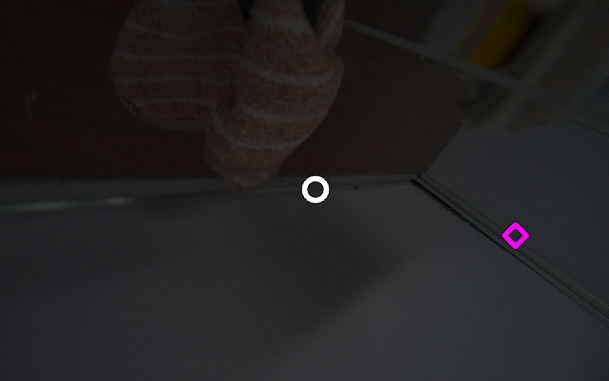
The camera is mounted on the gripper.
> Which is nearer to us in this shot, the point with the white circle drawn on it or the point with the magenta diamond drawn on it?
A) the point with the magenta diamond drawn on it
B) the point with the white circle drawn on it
B) the point with the white circle drawn on it
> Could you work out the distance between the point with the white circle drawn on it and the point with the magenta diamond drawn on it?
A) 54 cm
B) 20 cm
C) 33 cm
A) 54 cm
